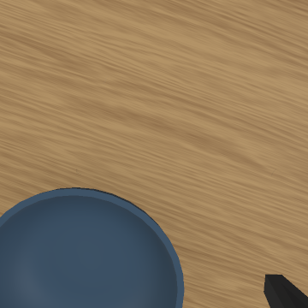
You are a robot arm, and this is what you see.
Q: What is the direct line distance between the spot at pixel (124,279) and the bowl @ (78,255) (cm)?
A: 2.6
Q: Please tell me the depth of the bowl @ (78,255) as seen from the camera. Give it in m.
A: 0.211
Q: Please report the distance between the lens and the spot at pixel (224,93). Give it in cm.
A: 19.4
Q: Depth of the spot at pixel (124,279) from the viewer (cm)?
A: 21.4
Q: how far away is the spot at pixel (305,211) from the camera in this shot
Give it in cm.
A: 20.8
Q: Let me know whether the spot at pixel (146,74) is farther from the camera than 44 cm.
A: no
